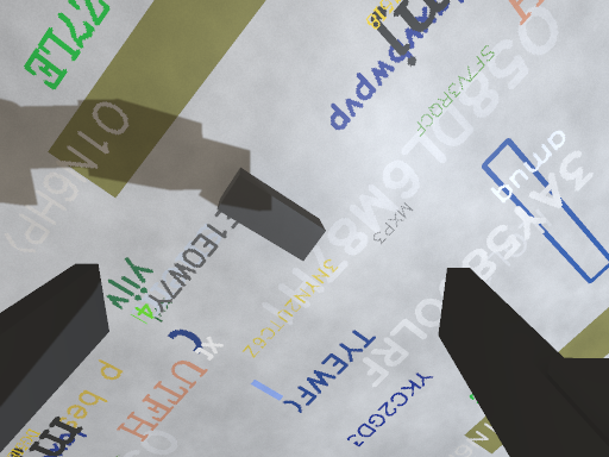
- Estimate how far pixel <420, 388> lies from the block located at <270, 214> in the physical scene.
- 20.0 cm
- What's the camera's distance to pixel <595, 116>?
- 24.5 cm
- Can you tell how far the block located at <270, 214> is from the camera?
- 21.3 cm
